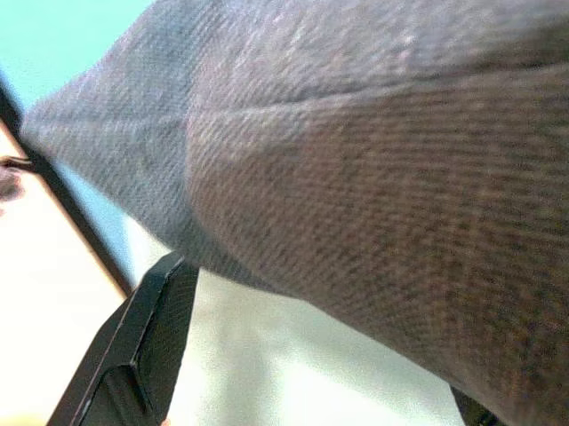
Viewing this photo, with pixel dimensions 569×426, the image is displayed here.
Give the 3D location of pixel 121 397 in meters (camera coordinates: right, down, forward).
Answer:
(-0.032, 0.036, 0.070)

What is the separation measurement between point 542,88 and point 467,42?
1.4 cm

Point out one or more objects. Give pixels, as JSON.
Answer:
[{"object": "grey pillow", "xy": [382, 194]}]

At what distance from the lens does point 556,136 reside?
6.5 cm

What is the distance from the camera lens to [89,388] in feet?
0.207

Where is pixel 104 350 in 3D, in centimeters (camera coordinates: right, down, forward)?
(-3.5, 2.6, 6.9)

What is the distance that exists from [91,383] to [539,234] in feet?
0.259

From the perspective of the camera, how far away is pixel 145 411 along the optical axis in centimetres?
8.0

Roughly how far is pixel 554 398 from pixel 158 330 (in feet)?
0.248

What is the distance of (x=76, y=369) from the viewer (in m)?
0.066

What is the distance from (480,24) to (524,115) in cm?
1.6

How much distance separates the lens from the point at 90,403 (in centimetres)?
6.3

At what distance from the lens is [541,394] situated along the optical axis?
5.6 cm

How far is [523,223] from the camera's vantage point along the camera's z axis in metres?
0.056

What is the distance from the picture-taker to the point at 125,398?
0.071 meters
